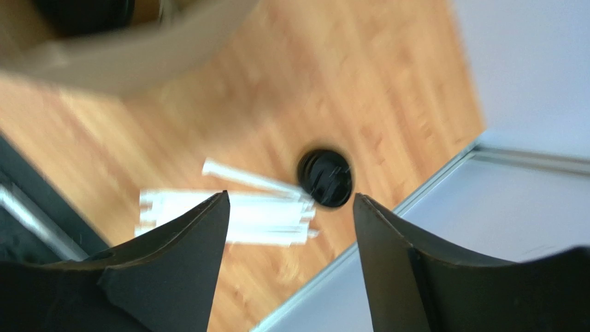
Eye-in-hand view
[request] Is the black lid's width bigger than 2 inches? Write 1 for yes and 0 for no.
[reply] 1
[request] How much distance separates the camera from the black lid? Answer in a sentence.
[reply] The camera is 18.4 inches from the black lid.
